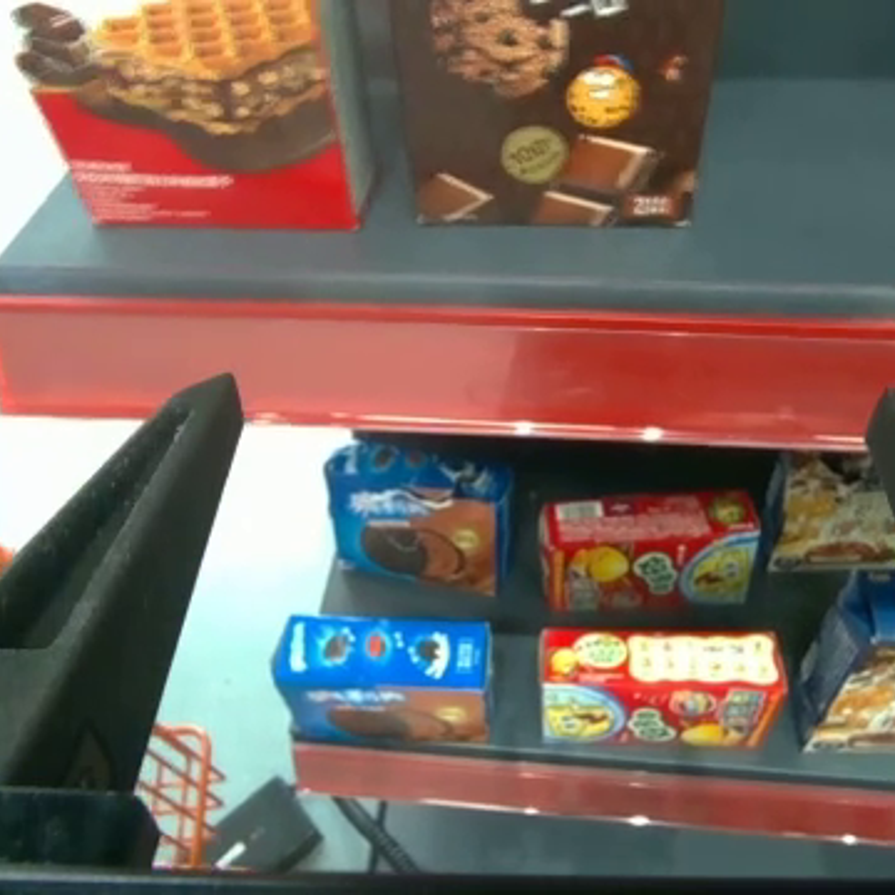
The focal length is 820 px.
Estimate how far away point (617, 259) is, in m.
0.252
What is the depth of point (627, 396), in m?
0.251
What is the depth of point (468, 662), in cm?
52.1
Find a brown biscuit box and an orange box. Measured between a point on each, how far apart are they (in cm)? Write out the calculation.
Brown biscuit box: at (553, 85), depth: about 23.3 cm
Orange box: at (635, 684), depth: about 50.7 cm
Offset in the image plane: about 25.8 cm
Depth offset = 50.7 - 23.3 = 27.4 cm
Distance = sqrt(offset in the image plane^2 + depth offset^2) = sqrt(25.8^2 + 27.4^2) = 37.6 cm
